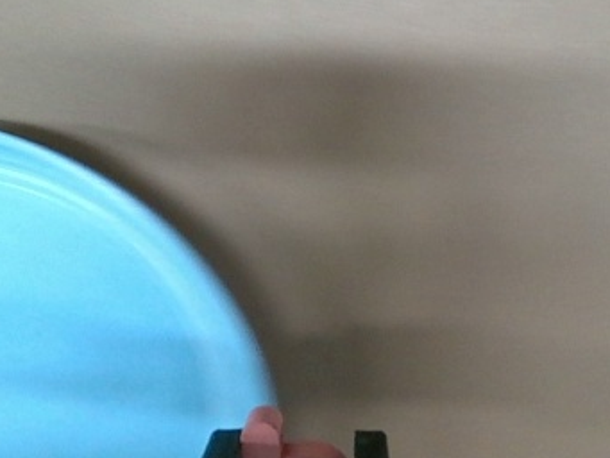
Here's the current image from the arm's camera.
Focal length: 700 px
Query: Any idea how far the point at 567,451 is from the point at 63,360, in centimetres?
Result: Looks like 17.5 cm.
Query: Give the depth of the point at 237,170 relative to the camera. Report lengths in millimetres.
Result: The depth is 215 mm.
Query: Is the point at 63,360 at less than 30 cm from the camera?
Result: Yes.
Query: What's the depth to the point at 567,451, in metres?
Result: It's about 0.241 m away.
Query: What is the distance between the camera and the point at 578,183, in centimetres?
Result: It's roughly 21.2 cm from the lens.
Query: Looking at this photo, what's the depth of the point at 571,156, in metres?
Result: It's roughly 0.210 m from the lens.
